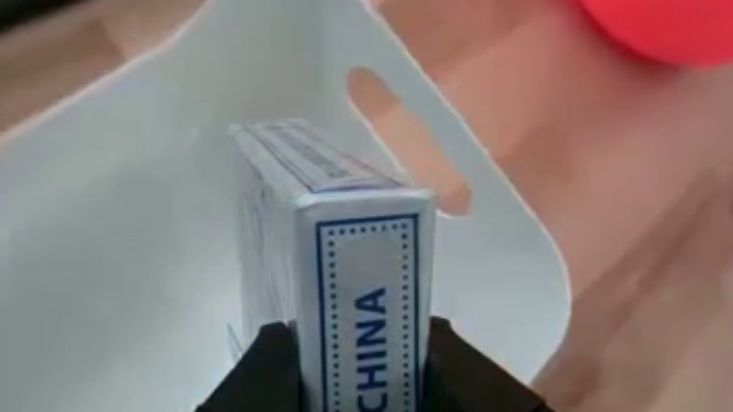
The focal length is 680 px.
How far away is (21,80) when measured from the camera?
0.222 m

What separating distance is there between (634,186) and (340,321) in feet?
1.007

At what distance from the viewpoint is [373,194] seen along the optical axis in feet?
0.266

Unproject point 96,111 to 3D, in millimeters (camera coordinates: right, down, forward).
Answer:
(-77, -27, 184)

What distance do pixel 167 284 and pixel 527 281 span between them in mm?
116

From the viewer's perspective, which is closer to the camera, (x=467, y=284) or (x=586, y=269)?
(x=467, y=284)

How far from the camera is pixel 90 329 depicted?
8.09 inches

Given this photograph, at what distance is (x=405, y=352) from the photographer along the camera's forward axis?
85 mm

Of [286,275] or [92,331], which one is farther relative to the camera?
[92,331]

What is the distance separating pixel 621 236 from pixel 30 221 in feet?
0.878

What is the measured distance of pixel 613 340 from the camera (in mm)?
318

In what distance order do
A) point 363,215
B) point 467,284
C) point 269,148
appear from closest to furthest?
1. point 363,215
2. point 269,148
3. point 467,284

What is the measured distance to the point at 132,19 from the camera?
0.249 metres

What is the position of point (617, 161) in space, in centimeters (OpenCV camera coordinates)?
(12.4, -2.2, 35.7)

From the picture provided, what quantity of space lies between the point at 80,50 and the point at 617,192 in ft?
0.846

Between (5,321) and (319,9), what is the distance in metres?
0.133

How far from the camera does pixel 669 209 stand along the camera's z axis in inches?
14.37

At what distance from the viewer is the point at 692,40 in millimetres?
363

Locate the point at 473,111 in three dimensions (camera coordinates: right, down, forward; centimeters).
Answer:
(4.7, -4.3, 31.9)

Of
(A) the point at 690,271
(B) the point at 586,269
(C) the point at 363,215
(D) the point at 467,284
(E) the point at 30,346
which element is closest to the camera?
(C) the point at 363,215

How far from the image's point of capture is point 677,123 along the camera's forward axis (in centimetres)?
39.0

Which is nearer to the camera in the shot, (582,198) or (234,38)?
(234,38)

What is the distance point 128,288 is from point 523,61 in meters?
0.225
